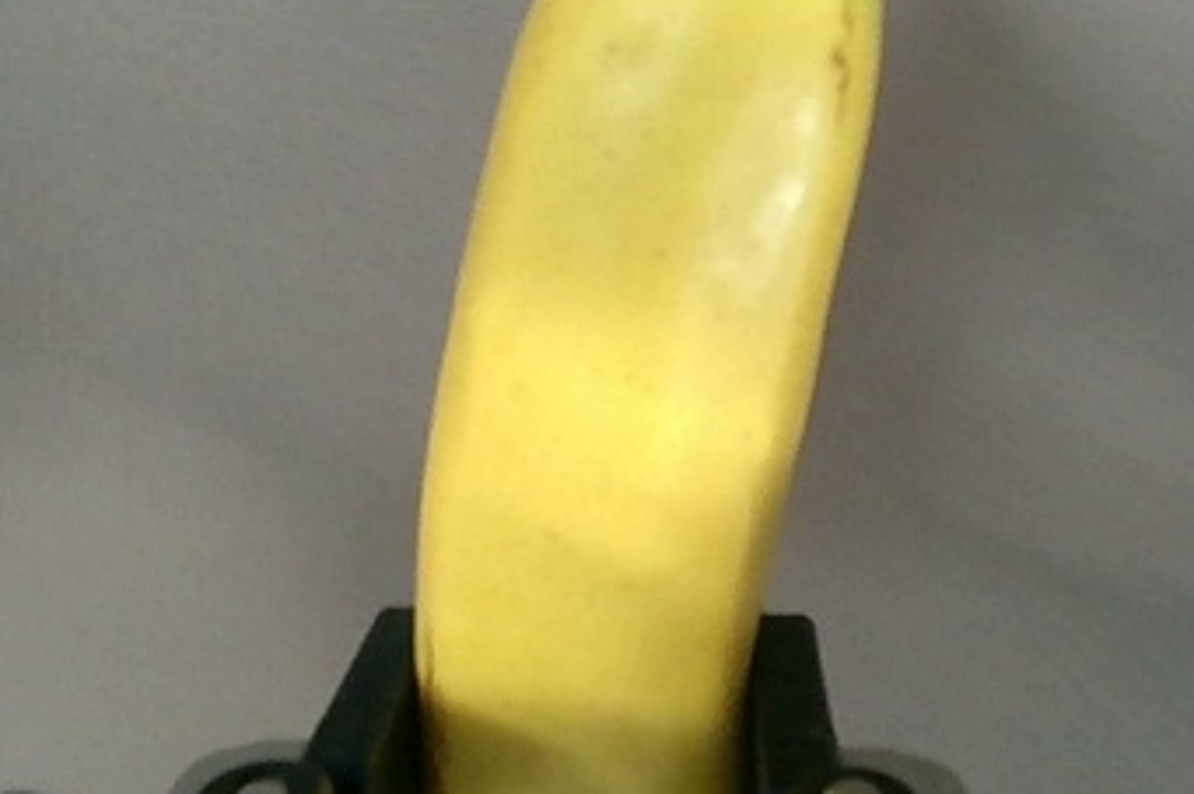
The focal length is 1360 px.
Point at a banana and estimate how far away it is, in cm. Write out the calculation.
Pixel: (677, 148)
Edge pixels: (443, 370), (803, 423)
Apparent size = √((803 − 443)² + (423 − 370)²) = 364 px
Actual size ≈ 3.5 cm
Distance from the camera = focal length × actual size / apparent size = 1360 × 3.5 / 364 = 13.1 cm
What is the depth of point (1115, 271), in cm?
19.7
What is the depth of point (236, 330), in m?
0.219
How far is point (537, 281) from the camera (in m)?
0.128
